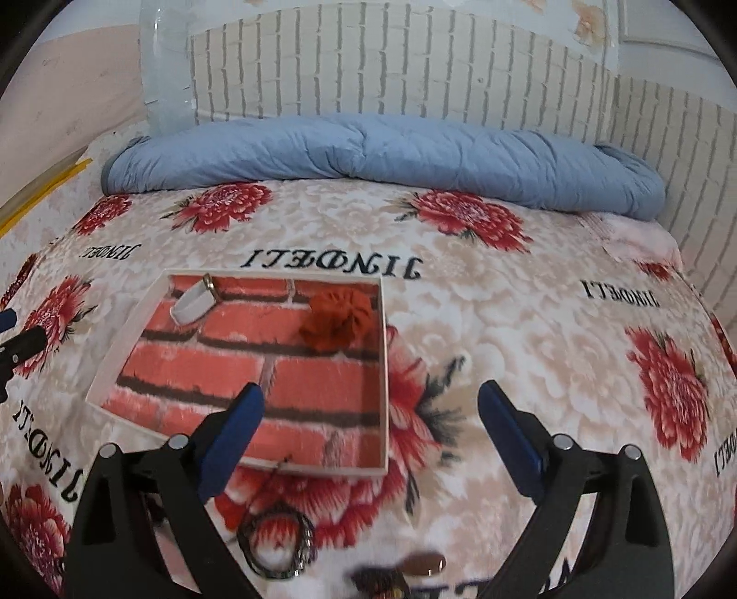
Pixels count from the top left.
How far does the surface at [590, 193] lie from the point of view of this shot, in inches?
The camera is 22.0 in from the surface at [590, 193].

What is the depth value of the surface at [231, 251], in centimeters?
I'd estimate 44.1 cm.

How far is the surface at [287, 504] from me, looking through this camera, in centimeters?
I'd say 18.9 cm.

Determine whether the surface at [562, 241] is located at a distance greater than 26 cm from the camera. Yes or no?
yes

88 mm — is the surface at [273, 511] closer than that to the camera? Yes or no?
no

